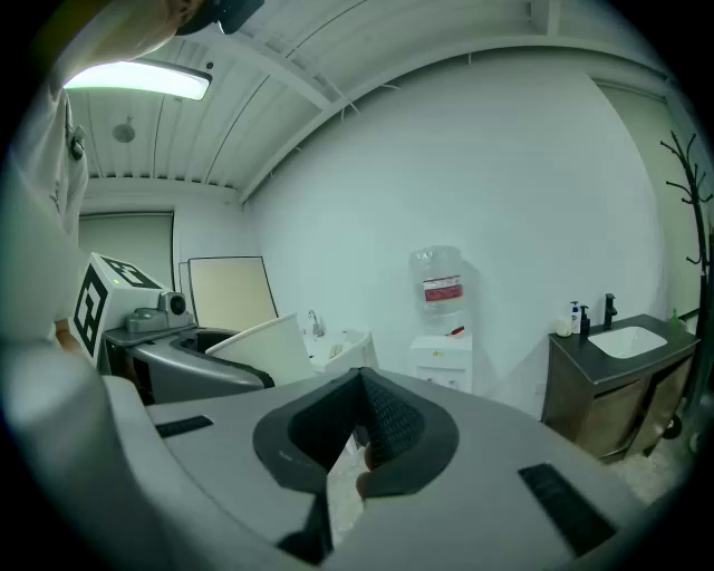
> I'm trying to figure out how much farther back the spot at <286, 293> is than the spot at <319, 352>. Any idea?
(A) 1.2m (B) 0.4m (C) 0.7m
C
> I'm trying to figure out how much farther back the spot at <291, 238> is than the spot at <464, 356>. Any idea?
(A) 1.7m (B) 1.0m
B
> I'm trying to figure out how much farther back the spot at <368, 281> is than the spot at <222, 370>. Any idea?
(A) 1.1m (B) 0.6m
A
